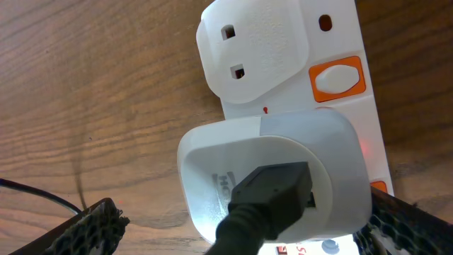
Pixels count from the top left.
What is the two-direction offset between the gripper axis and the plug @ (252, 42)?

You'd move 1.2 cm right and 6.3 cm up.

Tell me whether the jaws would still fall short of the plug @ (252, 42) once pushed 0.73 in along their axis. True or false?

True

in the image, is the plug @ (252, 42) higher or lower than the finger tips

In the image, the plug @ (252, 42) appears higher than the finger tips.

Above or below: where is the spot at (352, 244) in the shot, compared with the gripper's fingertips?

In the shot, the spot at (352, 244) is below the gripper's fingertips.

